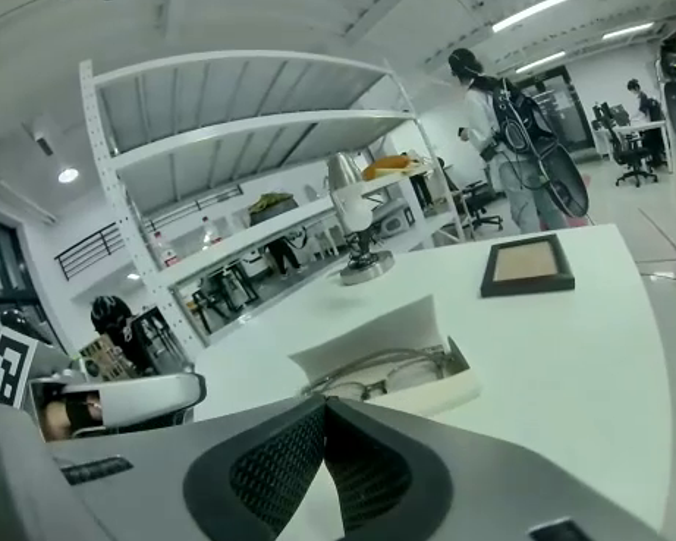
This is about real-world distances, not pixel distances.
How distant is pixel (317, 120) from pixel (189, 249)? About 553.9 cm, straight-line.
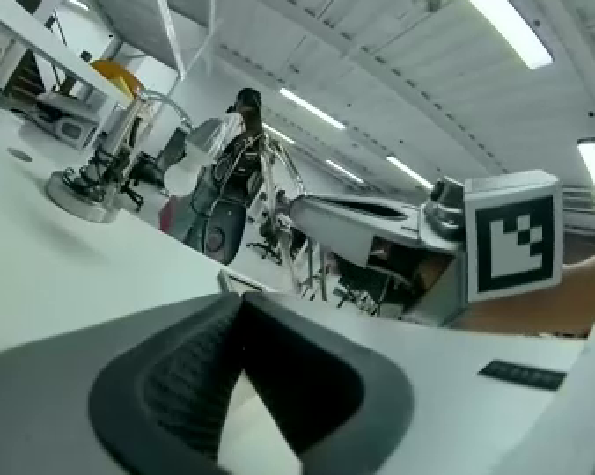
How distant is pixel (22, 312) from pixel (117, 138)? About 34.5 cm, straight-line.
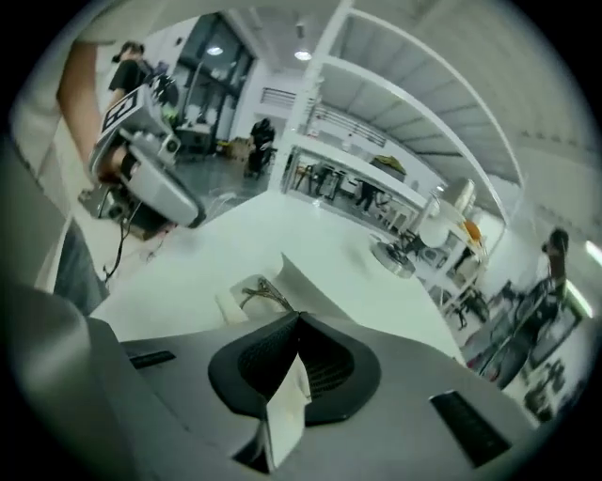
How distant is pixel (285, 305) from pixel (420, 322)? About 29.5 cm, straight-line.
